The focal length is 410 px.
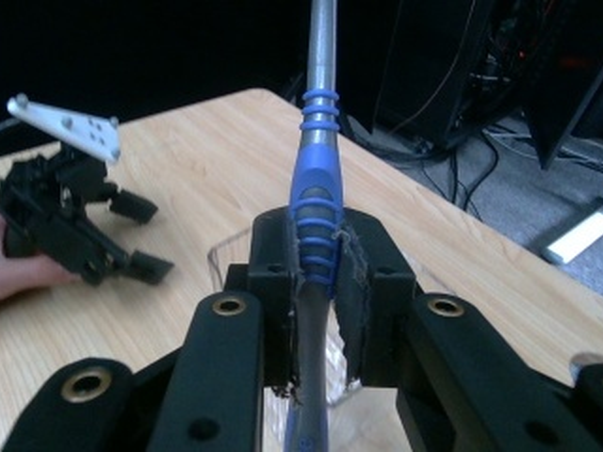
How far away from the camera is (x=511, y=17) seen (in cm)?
159.2

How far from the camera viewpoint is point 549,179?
170.1 cm

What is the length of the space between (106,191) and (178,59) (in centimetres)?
86.3

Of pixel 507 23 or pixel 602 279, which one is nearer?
pixel 602 279

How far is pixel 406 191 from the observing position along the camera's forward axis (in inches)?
18.56

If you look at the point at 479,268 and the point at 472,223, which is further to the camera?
the point at 472,223

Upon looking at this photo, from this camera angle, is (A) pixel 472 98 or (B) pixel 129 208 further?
(A) pixel 472 98

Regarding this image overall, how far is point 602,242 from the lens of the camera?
142.7cm

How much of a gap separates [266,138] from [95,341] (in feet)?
1.089

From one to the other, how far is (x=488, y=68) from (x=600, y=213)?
2.218 feet

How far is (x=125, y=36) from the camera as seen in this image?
94.5 cm

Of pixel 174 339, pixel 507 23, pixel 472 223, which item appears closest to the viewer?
pixel 174 339

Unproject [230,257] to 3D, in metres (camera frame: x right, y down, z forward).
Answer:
(-0.042, 0.018, 0.240)

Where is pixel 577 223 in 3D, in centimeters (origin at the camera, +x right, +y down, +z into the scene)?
(96.4, -1.0, 149.9)

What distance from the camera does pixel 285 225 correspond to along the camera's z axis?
96 millimetres

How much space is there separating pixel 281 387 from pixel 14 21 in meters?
0.981

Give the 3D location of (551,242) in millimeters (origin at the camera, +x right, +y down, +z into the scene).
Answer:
(824, 53, 1411)

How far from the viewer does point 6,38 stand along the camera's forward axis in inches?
30.05

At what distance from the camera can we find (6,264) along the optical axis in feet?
0.904

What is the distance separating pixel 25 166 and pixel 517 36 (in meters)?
1.879

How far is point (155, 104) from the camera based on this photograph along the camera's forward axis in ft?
3.649

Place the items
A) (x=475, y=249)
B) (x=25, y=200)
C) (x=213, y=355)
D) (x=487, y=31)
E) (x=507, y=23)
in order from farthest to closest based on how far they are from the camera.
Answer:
(x=507, y=23), (x=487, y=31), (x=475, y=249), (x=25, y=200), (x=213, y=355)

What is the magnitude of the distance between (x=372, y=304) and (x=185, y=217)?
0.353 meters
